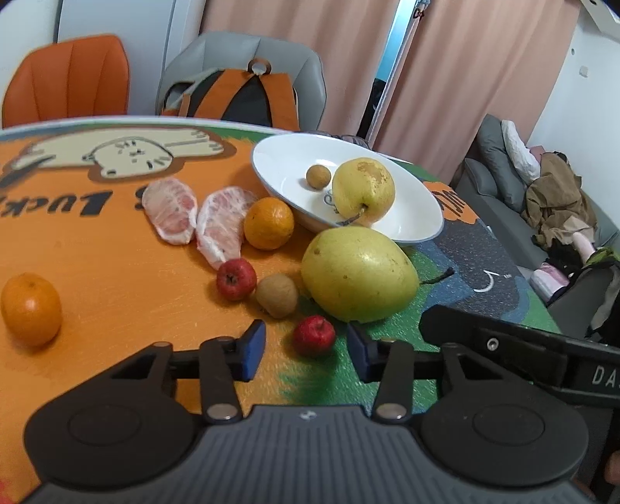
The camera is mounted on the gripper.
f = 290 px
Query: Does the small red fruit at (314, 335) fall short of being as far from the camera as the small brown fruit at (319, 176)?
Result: yes
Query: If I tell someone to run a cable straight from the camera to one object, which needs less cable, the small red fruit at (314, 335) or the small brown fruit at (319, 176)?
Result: the small red fruit
